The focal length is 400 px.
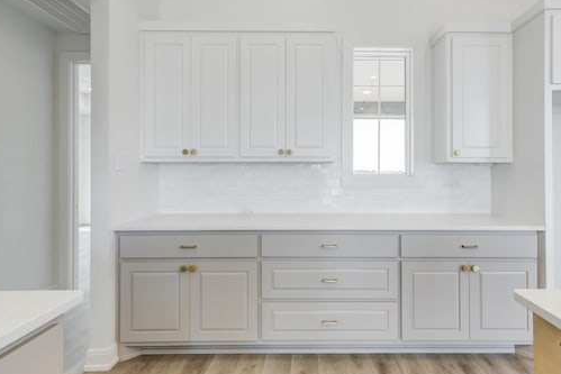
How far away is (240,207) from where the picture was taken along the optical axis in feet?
10.8

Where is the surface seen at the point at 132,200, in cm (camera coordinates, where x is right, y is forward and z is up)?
(-103, 287, -9)

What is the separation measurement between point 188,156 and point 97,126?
659mm

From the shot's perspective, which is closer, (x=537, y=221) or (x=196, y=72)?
(x=537, y=221)

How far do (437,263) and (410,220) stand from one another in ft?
1.13

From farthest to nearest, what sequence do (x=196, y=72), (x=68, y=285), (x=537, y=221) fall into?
(x=68, y=285) > (x=196, y=72) > (x=537, y=221)

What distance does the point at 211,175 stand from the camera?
332cm

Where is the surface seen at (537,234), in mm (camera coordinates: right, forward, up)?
(1671, 2474, -306)

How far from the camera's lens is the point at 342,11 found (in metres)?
3.22

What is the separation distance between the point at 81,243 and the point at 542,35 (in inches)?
262

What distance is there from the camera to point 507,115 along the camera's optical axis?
2770 mm

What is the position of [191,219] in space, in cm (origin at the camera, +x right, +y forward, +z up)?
(-64, 296, -24)

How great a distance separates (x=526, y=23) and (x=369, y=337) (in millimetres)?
2364

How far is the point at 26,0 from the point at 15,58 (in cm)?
52

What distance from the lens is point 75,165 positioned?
13.1 ft

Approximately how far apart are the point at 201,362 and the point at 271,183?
1400 millimetres

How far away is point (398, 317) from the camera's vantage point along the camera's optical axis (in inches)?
101

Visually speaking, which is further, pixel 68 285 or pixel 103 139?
pixel 68 285

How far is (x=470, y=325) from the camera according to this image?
2509mm

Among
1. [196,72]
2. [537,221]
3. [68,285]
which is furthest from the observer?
[68,285]

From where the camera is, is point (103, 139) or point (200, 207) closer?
point (103, 139)

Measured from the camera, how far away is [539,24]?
96.5 inches

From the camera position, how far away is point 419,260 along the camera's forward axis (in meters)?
2.55
